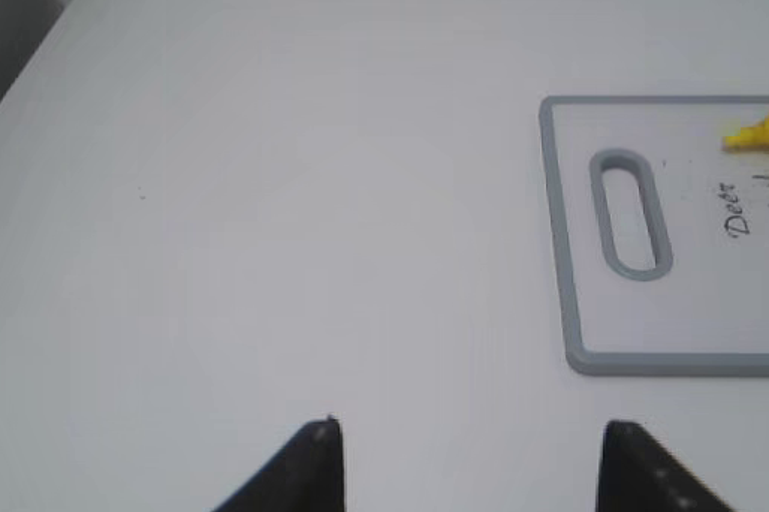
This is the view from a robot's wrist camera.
How far does the hand need to go straight ahead to be even with the board seen at <768, 267> in centimetres?
Approximately 30.6 cm.
Looking at the image, is the board seen at <768, 267> situated on the gripper's left or right?
Confirmed: right.
